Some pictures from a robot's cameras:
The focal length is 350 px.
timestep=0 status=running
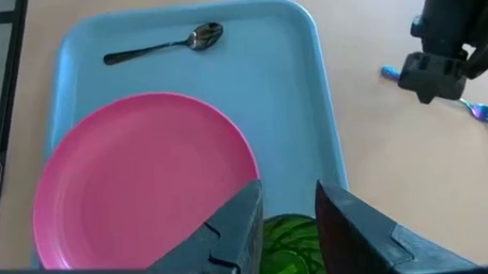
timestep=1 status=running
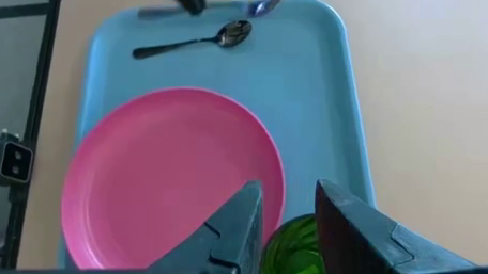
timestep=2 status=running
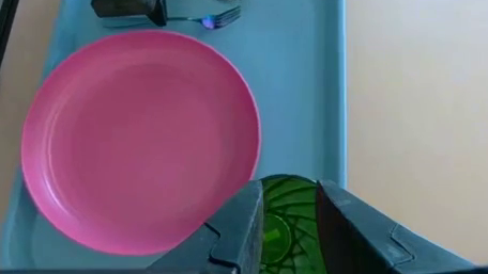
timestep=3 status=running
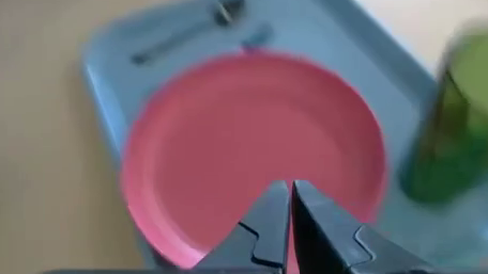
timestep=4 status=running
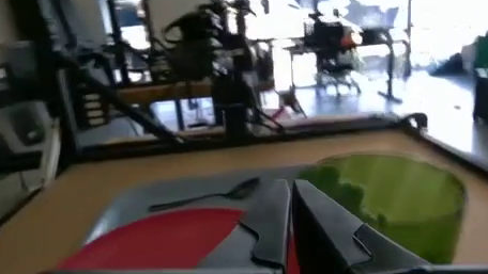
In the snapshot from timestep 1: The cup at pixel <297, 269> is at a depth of 14.4 inches.
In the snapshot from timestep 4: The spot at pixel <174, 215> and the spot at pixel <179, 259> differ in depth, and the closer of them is the spot at pixel <179, 259>.
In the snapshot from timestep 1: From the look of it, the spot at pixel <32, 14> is 63.5 inches from the camera.
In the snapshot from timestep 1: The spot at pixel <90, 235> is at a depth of 15.5 inches.
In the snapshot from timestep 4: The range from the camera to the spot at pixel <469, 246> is 13.5 inches.
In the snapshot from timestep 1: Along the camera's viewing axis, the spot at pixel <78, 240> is 15.1 inches out.
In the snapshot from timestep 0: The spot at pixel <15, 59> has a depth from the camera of 20.2 inches.
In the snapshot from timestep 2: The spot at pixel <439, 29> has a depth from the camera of 18.6 inches.
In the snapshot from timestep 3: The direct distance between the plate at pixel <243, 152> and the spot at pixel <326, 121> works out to 3.7 inches.
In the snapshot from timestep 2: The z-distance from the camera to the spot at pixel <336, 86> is 16.7 inches.
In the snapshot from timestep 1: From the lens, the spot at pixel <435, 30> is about 19.0 inches away.
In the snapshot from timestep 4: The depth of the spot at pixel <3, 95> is 30.6 inches.
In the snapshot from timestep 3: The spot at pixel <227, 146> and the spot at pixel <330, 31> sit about 8.5 inches from each other.
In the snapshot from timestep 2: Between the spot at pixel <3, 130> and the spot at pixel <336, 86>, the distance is 15.5 inches.
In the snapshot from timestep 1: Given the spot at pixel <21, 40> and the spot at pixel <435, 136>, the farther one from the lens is the spot at pixel <21, 40>.
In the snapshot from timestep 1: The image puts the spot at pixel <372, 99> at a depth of 17.7 inches.
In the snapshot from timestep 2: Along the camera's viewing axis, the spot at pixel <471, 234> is 15.4 inches out.
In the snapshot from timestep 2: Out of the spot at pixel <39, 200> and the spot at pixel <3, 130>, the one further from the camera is the spot at pixel <3, 130>.
